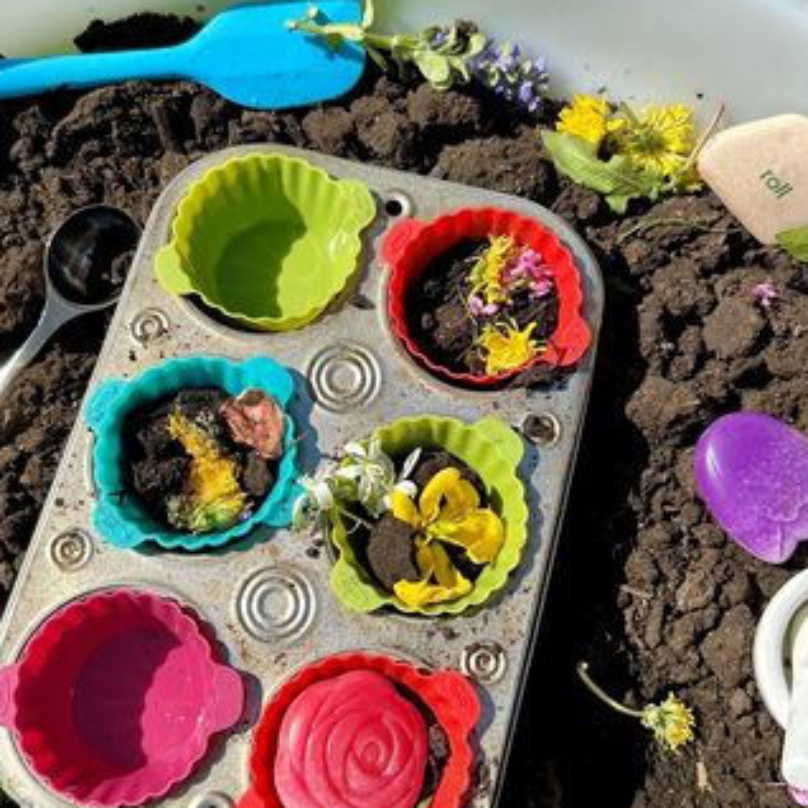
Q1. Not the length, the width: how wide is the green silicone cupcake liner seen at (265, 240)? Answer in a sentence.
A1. The span of the green silicone cupcake liner seen at (265, 240) from edge to edge is 0.068 meters.

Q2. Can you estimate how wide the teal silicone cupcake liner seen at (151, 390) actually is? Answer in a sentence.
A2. The width of the teal silicone cupcake liner seen at (151, 390) is 0.068 meters.

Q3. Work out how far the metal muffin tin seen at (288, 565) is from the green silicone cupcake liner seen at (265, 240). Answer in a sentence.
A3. Taking depth into account, the metal muffin tin seen at (288, 565) and the green silicone cupcake liner seen at (265, 240) are 0.135 meters apart.

